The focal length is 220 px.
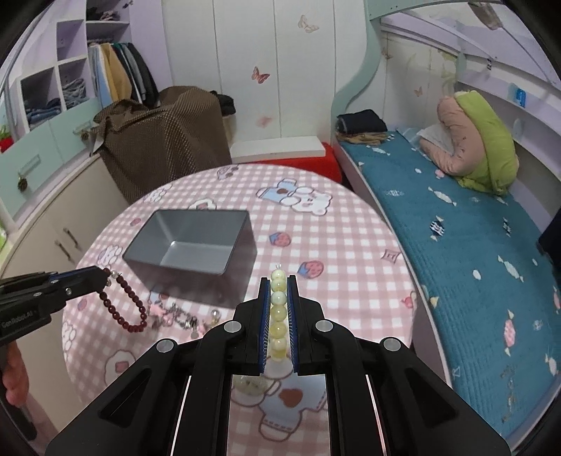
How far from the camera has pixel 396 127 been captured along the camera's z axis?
4.602 feet

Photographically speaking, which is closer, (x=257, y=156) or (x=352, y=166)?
(x=352, y=166)

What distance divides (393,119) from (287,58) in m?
0.927

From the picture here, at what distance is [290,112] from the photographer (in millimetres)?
1395

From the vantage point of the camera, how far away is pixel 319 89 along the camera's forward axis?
126.5 centimetres

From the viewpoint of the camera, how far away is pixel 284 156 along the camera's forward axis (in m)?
1.323

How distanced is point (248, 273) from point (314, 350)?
0.194m

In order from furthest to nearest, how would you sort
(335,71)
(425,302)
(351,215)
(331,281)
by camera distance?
1. (335,71)
2. (425,302)
3. (351,215)
4. (331,281)

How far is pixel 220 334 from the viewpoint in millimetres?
73

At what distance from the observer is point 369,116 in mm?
1202

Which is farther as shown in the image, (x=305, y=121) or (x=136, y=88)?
(x=305, y=121)

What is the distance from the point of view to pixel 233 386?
167 mm

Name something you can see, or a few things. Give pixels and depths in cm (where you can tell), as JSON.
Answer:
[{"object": "brown dotted bag", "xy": [165, 140], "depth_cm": 74.1}, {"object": "teal cover", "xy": [456, 246], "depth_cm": 59.8}, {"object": "pale yellow-green bead bracelet", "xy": [278, 309]}]

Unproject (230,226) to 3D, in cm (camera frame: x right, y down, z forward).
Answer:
(-5.9, -0.8, 27.3)

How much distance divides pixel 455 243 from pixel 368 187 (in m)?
0.488

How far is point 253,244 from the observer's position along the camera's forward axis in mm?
270

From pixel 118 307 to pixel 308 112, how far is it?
5.205 feet

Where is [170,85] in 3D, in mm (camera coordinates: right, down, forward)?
(-749, -1049, 1135)
